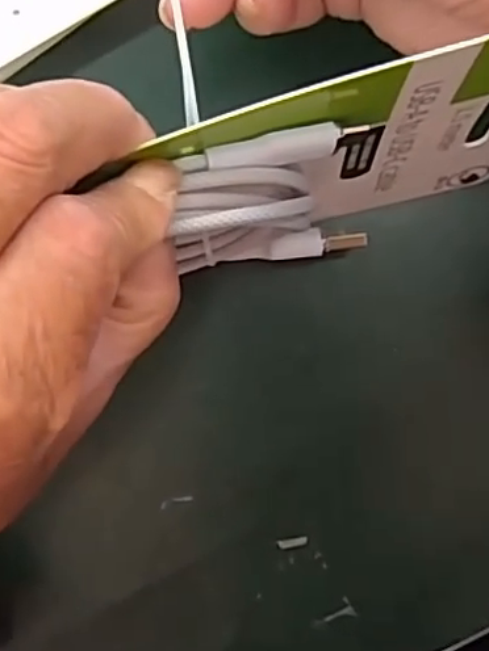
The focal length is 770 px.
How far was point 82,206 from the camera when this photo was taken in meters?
0.143

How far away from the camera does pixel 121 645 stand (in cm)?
27.4

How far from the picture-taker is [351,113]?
197 millimetres

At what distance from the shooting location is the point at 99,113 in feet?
0.504

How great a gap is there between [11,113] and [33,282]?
31 mm

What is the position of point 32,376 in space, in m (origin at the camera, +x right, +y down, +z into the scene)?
(-0.039, 0.009, 0.137)

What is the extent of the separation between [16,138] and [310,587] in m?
0.202

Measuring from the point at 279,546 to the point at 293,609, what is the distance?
0.075 ft

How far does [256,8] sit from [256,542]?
0.177 m

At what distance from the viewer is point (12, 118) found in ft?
0.446

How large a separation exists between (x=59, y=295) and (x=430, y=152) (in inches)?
5.52

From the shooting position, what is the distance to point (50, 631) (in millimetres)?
268

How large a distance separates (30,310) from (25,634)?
0.176 meters

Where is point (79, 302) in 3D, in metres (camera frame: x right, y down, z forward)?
(-0.031, -0.004, 0.140)

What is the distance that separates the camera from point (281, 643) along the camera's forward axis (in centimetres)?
27.8

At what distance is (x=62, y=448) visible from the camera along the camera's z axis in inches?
7.45

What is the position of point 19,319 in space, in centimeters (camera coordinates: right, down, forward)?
(-4.1, -0.1, 13.5)

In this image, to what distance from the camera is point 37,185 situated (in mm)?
138
